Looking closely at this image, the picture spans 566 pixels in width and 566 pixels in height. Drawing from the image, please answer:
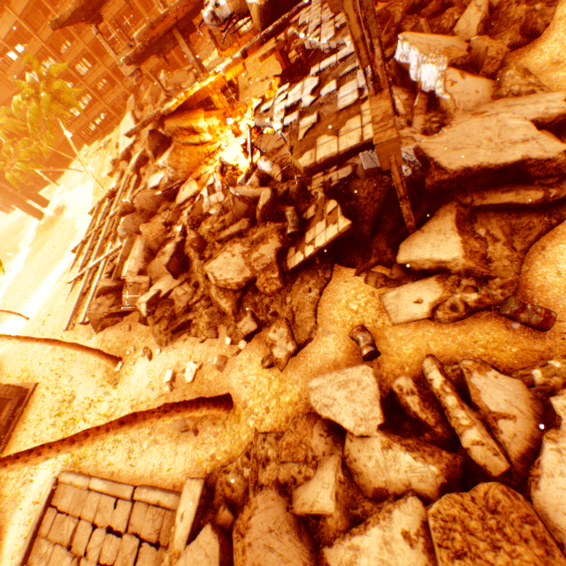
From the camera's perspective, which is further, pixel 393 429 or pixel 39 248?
pixel 39 248

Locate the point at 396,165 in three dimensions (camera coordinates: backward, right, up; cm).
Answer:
(-613, 246, 254)

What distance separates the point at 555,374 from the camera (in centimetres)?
575

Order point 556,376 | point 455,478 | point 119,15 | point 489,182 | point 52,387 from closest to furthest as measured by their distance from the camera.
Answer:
1. point 455,478
2. point 556,376
3. point 489,182
4. point 52,387
5. point 119,15

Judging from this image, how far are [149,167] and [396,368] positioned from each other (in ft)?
72.6

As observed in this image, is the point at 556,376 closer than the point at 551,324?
Yes

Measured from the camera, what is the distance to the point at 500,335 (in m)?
6.84

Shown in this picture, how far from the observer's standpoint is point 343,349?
319 inches

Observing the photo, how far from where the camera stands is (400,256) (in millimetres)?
8102

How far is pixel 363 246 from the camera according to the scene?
9461mm

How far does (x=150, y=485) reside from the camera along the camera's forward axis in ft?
30.7

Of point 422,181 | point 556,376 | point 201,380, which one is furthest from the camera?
point 201,380

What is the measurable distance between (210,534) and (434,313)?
7.65m

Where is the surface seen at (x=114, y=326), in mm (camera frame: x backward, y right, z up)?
(-15625, -9302, -2417)

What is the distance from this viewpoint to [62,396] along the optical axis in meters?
15.8

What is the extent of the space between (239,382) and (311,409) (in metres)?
2.72

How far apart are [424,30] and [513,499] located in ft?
53.1

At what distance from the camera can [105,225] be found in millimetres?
23969

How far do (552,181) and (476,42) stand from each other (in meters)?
6.94

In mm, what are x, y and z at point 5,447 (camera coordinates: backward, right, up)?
(-15977, -15652, -9311)

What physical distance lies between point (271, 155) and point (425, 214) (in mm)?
8033

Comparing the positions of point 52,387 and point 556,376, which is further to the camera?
point 52,387

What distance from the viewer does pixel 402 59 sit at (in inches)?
460
